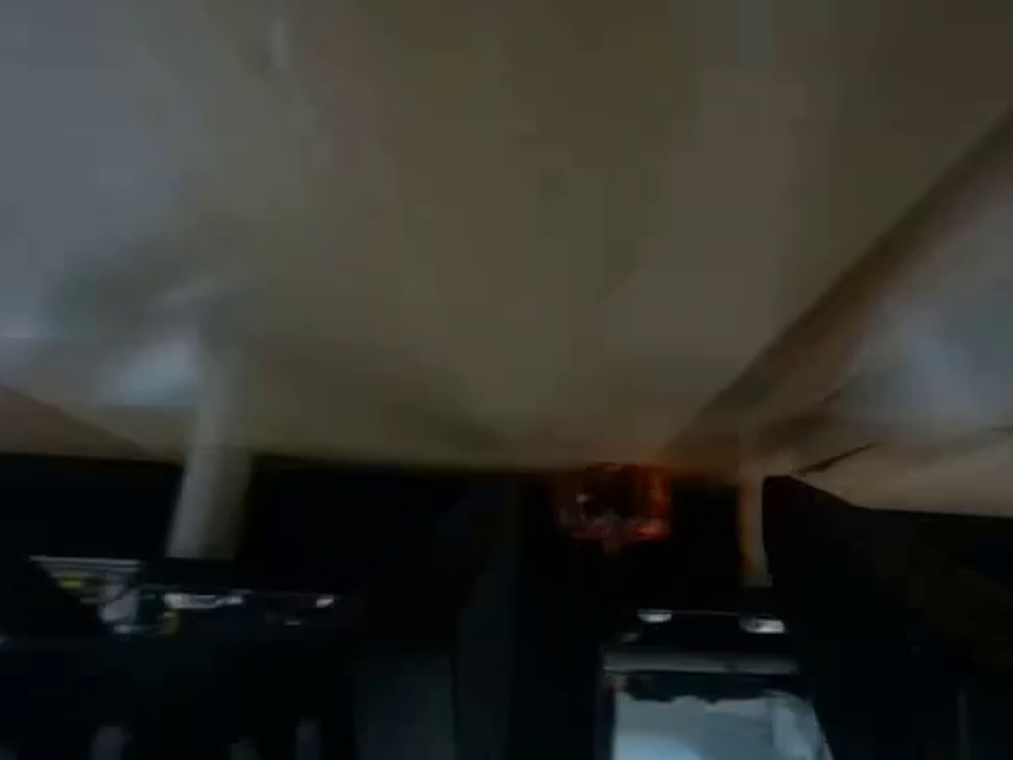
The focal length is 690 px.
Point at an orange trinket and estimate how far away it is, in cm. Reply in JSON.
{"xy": [615, 503], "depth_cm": 11.5}
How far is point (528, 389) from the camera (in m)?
0.080
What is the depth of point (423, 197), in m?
0.045
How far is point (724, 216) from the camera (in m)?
0.045
